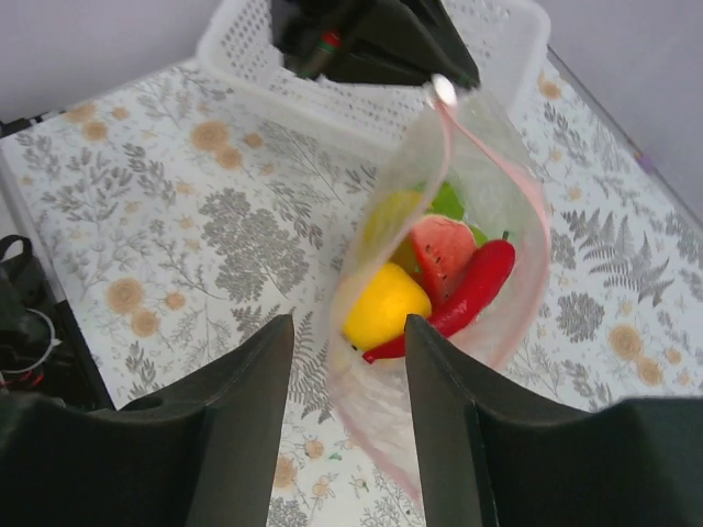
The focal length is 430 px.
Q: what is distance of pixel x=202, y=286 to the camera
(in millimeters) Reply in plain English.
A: It's about 486 millimeters away.
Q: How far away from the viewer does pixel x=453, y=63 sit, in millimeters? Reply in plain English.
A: It's 212 millimeters away.
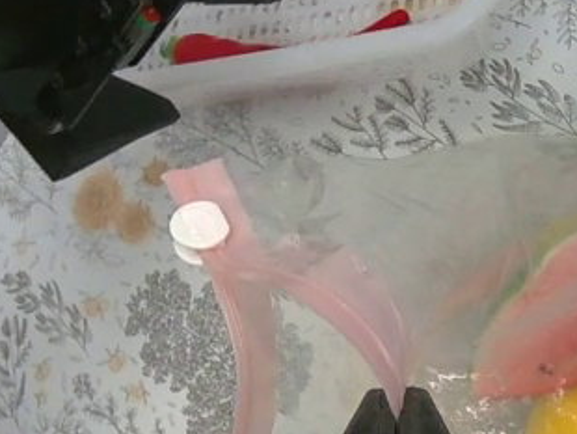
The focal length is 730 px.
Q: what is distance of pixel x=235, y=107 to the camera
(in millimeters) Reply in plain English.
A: It's about 523 millimeters away.
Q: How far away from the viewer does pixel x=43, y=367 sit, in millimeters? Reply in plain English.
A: It's 555 millimeters away.
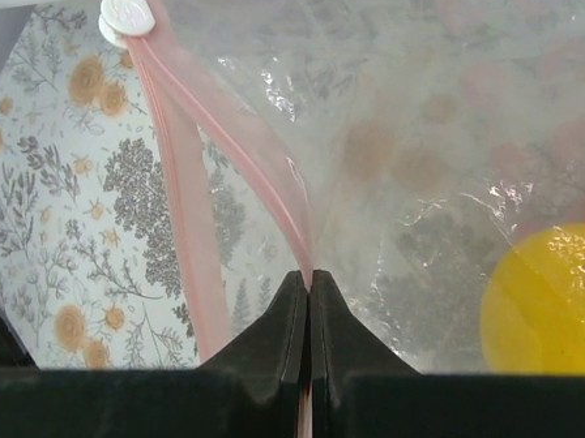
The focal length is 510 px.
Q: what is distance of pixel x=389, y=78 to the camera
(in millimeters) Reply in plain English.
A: It's about 327 millimeters away.
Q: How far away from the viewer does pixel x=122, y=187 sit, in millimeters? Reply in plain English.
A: It's 437 millimeters away.
